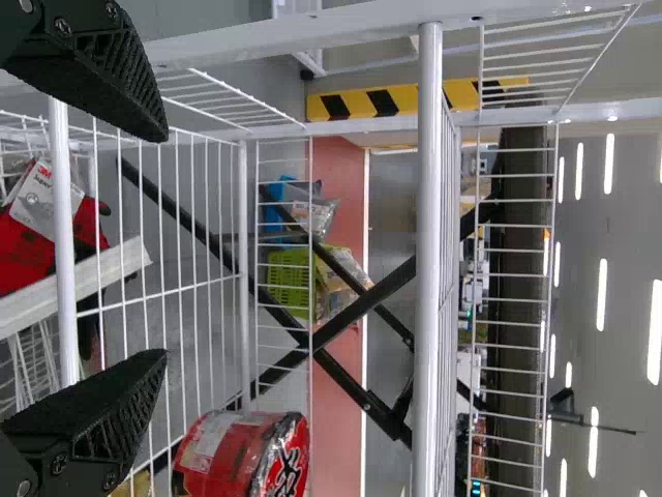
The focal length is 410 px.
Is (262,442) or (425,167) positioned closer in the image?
(425,167)

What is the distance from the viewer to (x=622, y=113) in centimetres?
37.8

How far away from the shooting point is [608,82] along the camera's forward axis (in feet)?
4.04

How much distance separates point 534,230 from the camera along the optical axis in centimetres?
42.2

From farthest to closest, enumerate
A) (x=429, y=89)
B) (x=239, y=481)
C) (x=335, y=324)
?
1. (x=335, y=324)
2. (x=239, y=481)
3. (x=429, y=89)

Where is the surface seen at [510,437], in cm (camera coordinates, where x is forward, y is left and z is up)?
(44.9, -20.1, -21.5)

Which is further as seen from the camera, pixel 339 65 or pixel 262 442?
pixel 339 65

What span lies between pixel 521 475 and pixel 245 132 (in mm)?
514

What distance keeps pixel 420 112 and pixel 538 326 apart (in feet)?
1.06

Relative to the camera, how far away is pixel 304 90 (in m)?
1.61

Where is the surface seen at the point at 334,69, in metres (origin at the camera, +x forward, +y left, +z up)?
(1.532, -0.016, 0.660)

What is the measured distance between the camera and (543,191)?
0.42 meters

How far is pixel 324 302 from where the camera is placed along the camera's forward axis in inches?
49.60

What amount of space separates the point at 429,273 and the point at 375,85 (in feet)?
4.68

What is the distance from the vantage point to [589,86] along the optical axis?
49.21 inches

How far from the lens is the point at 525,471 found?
1.453 ft

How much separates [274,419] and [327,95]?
1369mm

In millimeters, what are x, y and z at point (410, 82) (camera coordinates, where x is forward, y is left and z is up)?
(1449, -286, 580)

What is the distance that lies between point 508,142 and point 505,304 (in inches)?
6.97

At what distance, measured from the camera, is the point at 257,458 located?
38.9 cm

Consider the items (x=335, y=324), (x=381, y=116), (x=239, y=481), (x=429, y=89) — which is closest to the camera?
(x=429, y=89)

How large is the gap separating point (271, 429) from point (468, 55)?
1.37 m

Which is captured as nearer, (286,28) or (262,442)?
(286,28)
